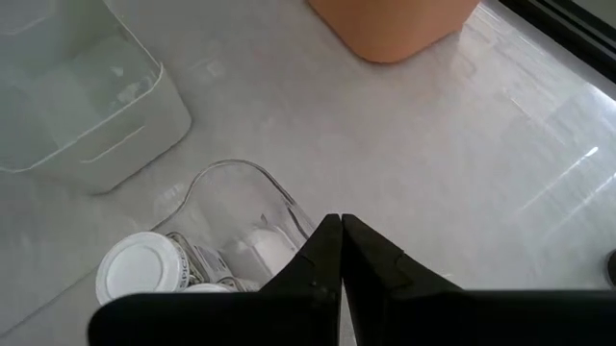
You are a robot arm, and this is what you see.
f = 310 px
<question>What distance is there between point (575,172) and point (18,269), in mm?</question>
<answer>533</answer>
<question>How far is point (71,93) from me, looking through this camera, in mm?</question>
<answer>352</answer>
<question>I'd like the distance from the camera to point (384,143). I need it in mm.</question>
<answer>315</answer>
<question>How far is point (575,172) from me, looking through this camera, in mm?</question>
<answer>297</answer>
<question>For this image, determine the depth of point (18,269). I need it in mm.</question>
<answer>286</answer>
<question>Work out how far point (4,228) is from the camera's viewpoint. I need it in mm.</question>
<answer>301</answer>
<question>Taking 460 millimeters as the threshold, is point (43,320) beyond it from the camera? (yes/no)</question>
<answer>No</answer>
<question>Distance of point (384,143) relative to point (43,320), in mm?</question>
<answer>349</answer>
